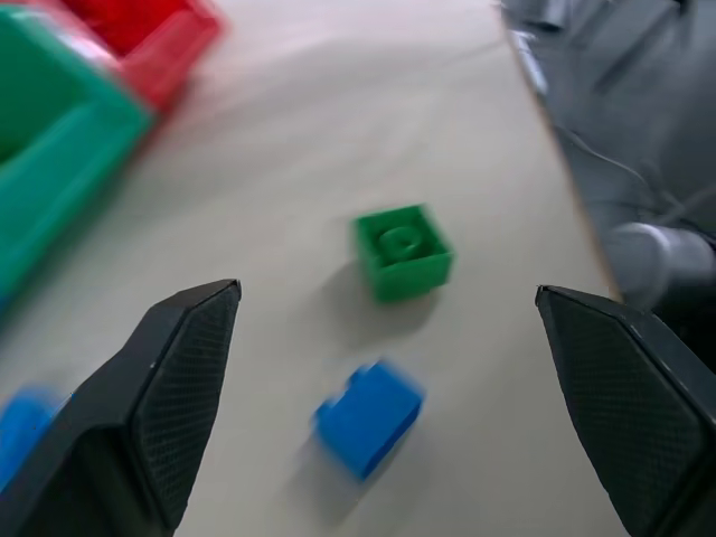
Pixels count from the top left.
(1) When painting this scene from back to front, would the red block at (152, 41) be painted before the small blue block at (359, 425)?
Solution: Yes
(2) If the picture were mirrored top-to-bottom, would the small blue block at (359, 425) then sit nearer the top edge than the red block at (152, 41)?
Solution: Yes
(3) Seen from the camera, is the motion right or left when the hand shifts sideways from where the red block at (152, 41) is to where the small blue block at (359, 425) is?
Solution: Right
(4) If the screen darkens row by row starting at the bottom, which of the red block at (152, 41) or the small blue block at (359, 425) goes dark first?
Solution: The small blue block
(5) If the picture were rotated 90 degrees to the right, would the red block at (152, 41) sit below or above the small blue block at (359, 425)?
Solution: Above
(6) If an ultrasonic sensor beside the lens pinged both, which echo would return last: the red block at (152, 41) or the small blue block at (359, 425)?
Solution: The red block
